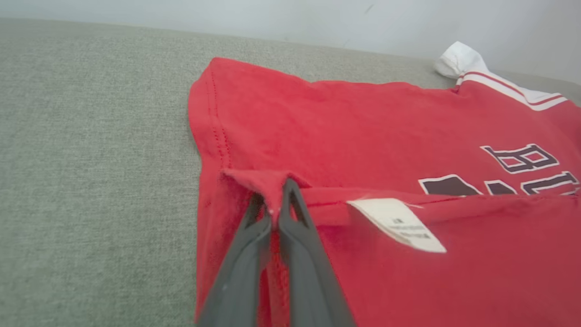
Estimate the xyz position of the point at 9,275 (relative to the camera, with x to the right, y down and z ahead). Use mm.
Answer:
(-116, 46, 95)

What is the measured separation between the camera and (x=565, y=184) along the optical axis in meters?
0.237

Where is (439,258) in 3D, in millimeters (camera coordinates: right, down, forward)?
(86, 55, 155)

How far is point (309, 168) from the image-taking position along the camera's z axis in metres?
0.173

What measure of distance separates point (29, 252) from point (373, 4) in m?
0.510

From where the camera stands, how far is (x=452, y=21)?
495 millimetres

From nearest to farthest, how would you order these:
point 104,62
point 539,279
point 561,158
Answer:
point 539,279, point 104,62, point 561,158

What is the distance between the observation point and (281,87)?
21.7cm

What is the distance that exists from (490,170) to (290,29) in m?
0.348

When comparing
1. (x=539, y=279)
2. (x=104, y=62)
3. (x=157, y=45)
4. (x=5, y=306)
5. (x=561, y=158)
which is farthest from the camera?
(x=561, y=158)

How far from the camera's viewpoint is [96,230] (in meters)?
0.115

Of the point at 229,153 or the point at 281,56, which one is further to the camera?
the point at 281,56

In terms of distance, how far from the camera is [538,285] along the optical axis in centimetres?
15.9

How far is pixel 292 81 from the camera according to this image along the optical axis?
0.223m

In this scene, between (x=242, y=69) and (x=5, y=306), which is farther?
(x=242, y=69)

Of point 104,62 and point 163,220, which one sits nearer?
point 163,220

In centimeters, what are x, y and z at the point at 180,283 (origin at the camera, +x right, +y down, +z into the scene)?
(-4.9, 5.3, 11.2)

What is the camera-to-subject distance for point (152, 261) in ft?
0.375

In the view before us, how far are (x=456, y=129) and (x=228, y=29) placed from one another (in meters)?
0.343

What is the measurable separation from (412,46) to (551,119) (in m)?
0.271

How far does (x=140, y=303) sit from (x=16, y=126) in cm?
12.9

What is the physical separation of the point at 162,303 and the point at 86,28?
251 mm

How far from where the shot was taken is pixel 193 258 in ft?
0.395
